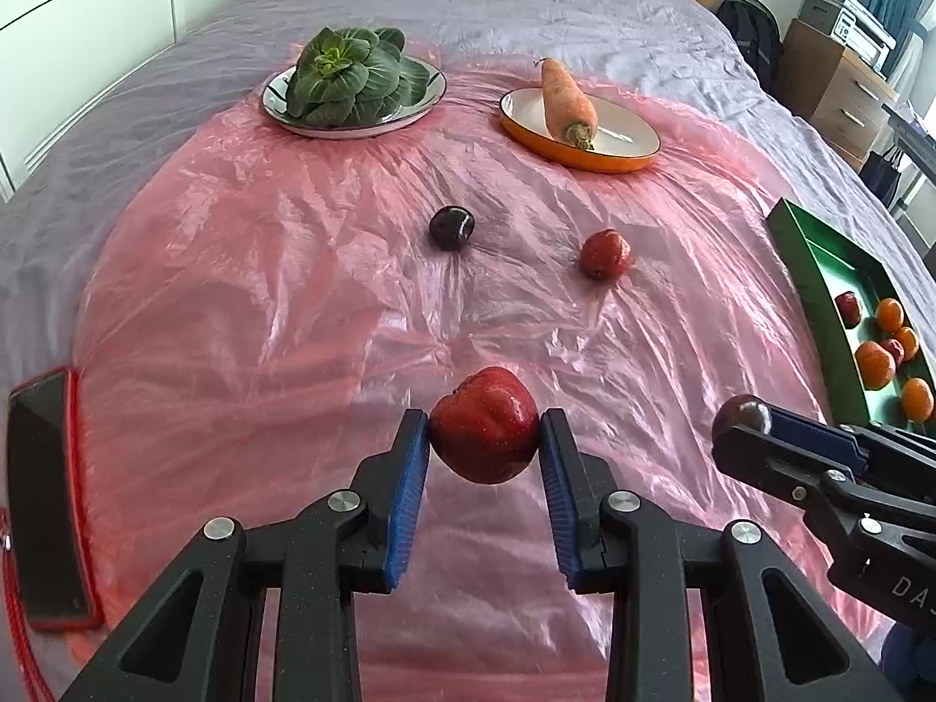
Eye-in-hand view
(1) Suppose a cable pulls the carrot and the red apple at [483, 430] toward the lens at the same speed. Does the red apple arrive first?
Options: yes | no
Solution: yes
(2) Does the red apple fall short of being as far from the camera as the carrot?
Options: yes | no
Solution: yes
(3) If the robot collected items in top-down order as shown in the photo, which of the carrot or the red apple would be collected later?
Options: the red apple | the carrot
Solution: the red apple
